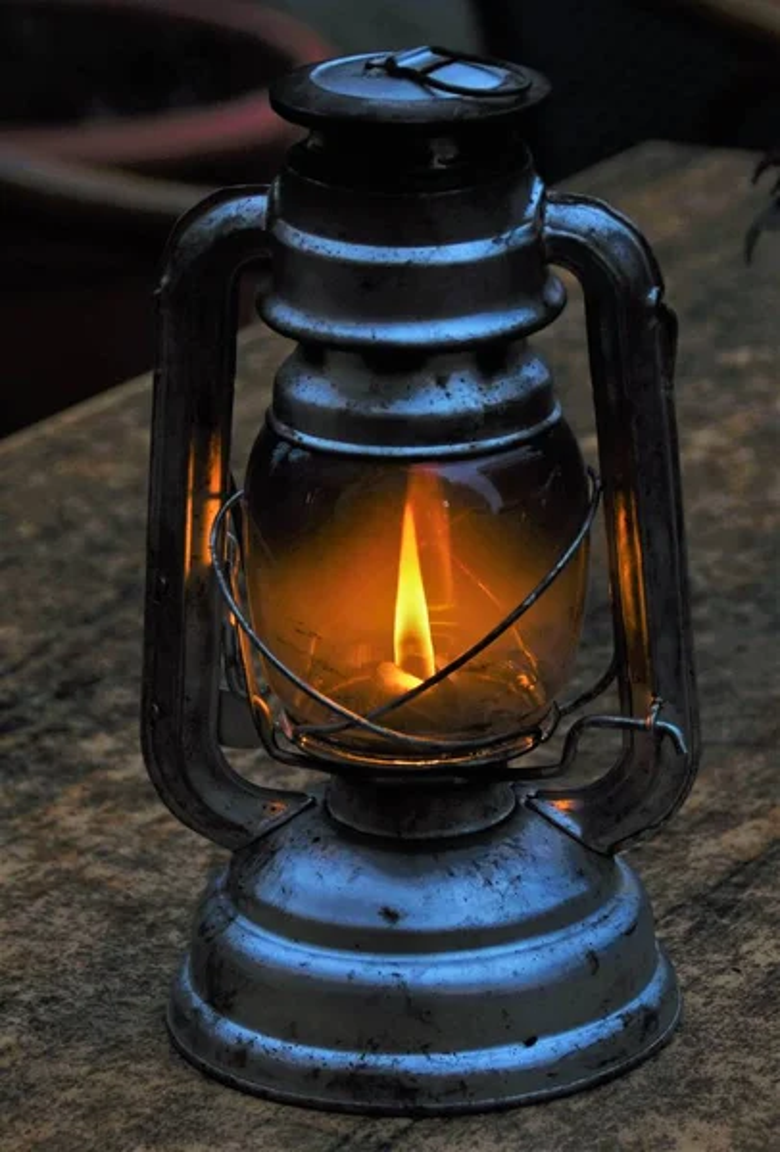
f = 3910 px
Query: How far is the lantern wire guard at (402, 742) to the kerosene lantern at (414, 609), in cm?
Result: 3.1 cm
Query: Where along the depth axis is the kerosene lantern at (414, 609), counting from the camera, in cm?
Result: 90.5 cm
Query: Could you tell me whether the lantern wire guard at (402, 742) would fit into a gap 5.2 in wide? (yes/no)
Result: yes
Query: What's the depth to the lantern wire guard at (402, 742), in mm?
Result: 908 mm
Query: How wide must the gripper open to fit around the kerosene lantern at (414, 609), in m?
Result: 0.124 m
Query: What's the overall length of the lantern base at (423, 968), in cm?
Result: 11.7 cm
